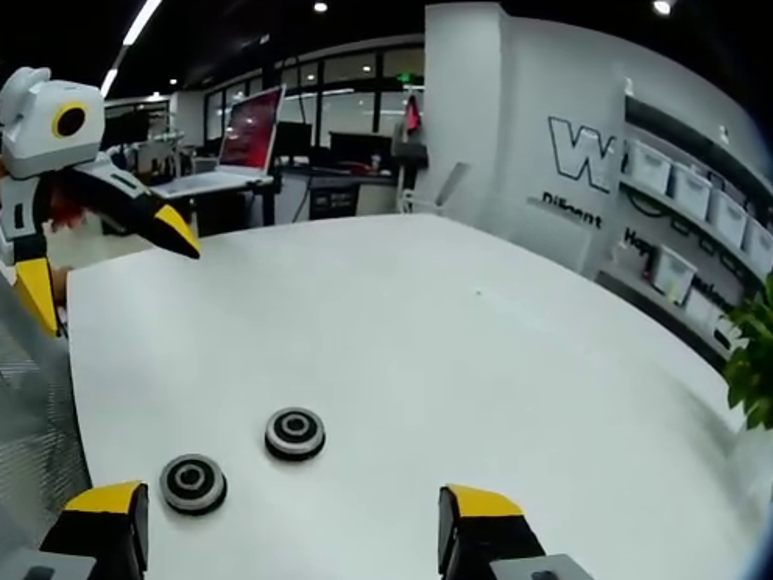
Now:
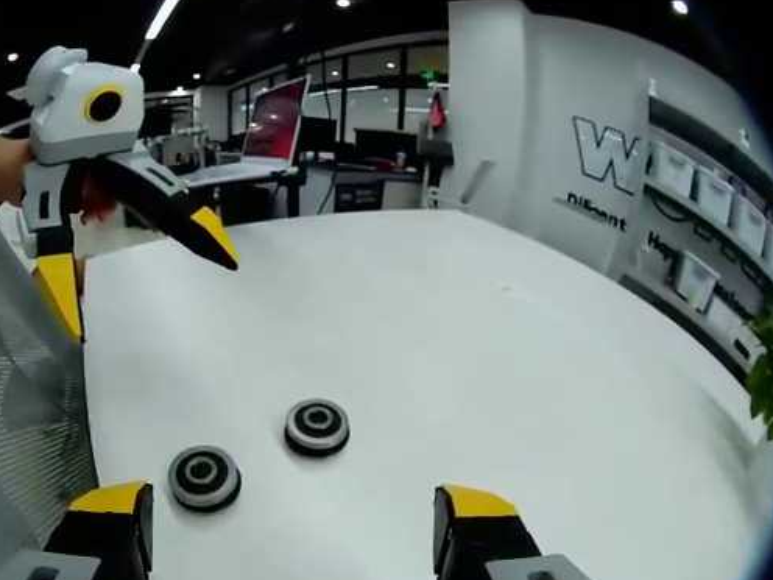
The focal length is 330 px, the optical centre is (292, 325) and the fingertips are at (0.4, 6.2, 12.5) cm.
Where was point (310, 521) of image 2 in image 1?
[293, 521]
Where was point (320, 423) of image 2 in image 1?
[297, 429]
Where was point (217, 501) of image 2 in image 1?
[205, 505]
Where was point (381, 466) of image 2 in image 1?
[357, 469]
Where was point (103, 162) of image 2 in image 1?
[70, 173]
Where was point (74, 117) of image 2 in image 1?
[42, 133]
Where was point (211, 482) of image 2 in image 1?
[199, 488]
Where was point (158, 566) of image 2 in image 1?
[152, 567]
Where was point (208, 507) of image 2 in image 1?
[197, 510]
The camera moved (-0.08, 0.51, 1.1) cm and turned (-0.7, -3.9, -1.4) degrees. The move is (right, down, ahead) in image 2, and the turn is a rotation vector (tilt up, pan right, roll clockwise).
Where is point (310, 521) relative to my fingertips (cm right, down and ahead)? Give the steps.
Match in image 1: (293, 521)
Lens distortion: too large to triangulate
Depth by eye ≈ 16.6 cm
Right of the camera ≈ 1.0 cm
Down from the camera ≈ 11.3 cm
Offset = (right, down, depth) - fingertips = (1.0, 11.3, 16.6) - (0.4, 6.2, 12.5) = (0.6, 5.1, 4.1) cm
Would the fingertips close on that exact spot? no
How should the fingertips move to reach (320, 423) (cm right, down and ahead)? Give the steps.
Match in image 1: (297, 429)
Lens distortion: small
Without the rotation = (297, 429) rotated by (0.7, 3.9, 1.4) degrees = (317, 425)
Disparity in x = 317 - 320 = -3 px, too small to triangulate
Depth by eye ≈ 20.8 cm
Right of the camera ≈ 1.8 cm
Down from the camera ≈ 6.4 cm
Offset = (right, down, depth) - fingertips = (1.8, 6.4, 20.8) - (0.4, 6.2, 12.5) = (1.4, 0.2, 8.3) cm
Would the fingertips close on that exact spot? no
